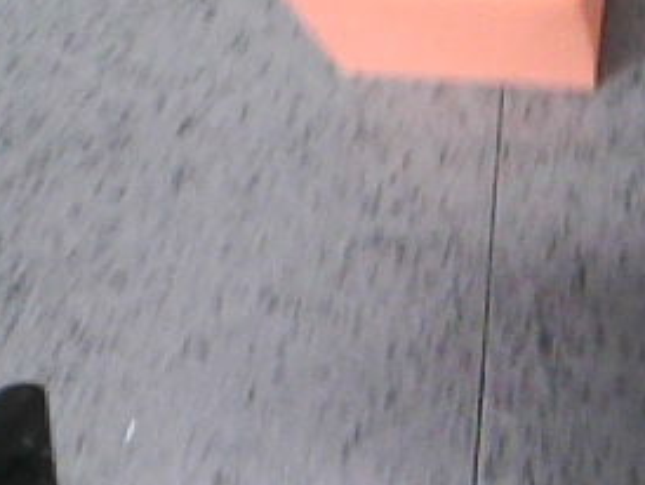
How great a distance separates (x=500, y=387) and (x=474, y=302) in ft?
0.063

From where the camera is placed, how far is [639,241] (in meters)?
0.254

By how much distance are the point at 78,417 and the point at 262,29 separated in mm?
101

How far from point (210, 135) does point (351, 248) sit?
4.5cm

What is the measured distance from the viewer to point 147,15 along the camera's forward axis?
0.289 metres

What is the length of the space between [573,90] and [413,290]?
0.194 ft

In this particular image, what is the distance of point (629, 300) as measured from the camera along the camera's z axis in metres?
0.253

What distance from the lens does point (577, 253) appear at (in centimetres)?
25.7

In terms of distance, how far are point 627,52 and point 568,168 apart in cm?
3.0

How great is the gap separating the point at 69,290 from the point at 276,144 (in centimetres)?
6.0

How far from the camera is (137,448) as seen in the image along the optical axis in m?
0.274

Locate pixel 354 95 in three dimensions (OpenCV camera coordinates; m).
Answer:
(0.007, -0.035, 0.274)

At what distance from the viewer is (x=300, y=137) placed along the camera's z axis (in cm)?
27.6

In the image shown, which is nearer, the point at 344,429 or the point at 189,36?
the point at 344,429

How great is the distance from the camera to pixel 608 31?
0.860ft

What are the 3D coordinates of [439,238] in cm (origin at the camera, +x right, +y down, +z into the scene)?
(2.7, -0.1, 26.5)

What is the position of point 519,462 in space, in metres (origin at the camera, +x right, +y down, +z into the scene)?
(0.043, 0.047, 0.254)

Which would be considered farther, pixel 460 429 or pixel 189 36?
pixel 189 36

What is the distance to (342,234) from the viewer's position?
0.885ft

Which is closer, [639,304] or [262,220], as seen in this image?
[639,304]

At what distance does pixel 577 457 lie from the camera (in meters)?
0.251
